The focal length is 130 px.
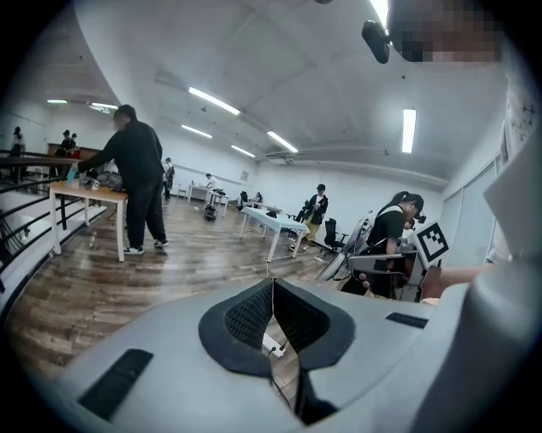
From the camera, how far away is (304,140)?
14.784 ft

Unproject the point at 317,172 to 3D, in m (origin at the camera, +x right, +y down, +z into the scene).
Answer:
(1.785, -1.715, 4.768)

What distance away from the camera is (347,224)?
3.720m

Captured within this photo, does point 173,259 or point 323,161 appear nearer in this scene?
point 173,259

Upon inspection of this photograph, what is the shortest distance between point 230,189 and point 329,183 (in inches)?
206.69

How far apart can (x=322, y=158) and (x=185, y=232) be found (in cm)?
486.4

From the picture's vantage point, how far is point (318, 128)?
3.502 meters

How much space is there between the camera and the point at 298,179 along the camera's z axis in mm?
5363

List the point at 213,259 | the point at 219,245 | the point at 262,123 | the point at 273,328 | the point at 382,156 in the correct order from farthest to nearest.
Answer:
1. the point at 262,123
2. the point at 382,156
3. the point at 219,245
4. the point at 213,259
5. the point at 273,328

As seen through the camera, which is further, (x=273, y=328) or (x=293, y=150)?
(x=293, y=150)

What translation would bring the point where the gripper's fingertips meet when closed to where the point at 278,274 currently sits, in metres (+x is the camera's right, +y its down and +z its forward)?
(0.091, 0.882, 1.827)

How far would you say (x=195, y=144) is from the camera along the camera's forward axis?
16.724 ft

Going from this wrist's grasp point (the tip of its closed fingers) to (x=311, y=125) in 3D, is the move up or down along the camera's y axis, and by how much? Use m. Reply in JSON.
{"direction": "up", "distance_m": 2.950}

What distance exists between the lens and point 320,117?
302.3 cm

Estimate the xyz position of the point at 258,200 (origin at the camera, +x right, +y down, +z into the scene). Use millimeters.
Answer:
(-709, -818, 6759)

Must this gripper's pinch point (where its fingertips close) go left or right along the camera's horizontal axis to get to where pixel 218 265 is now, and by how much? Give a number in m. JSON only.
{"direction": "left", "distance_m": 0.773}

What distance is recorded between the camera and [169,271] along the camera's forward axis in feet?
3.900

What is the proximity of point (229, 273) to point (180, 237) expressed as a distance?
125.1 cm

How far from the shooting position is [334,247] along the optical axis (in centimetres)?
369.8

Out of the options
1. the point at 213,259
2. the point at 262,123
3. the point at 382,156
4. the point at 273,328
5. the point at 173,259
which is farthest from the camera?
the point at 262,123

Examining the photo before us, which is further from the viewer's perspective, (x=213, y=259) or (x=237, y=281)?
(x=213, y=259)

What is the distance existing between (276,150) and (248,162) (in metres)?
2.175

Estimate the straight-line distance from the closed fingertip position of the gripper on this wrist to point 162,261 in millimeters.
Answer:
1876

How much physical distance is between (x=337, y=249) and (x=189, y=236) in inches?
161.86

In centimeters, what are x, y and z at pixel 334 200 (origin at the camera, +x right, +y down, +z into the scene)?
(214.1, -52.9, 414.7)

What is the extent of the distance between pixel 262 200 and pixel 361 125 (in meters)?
5.341

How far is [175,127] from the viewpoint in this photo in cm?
422.0
